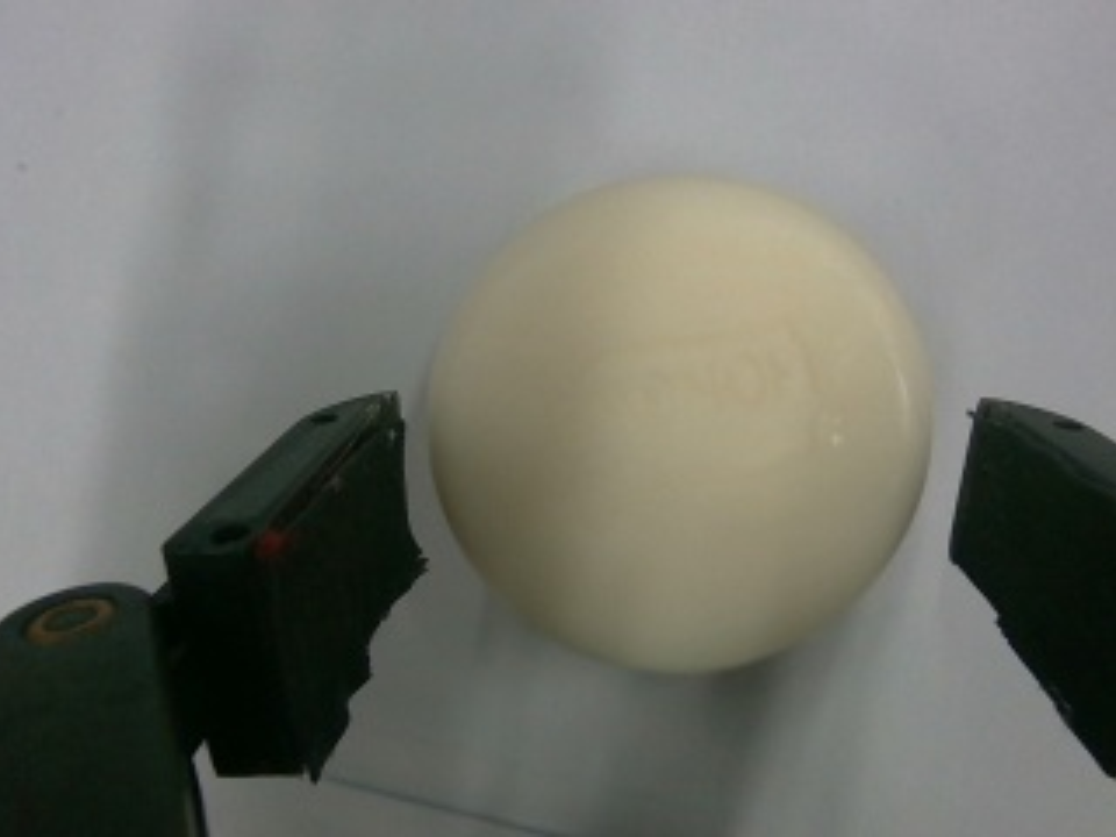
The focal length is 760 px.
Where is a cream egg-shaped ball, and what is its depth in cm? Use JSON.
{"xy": [681, 388], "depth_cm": 9.1}
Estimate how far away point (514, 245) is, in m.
0.095
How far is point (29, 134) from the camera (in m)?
0.131
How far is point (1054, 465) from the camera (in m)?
0.078
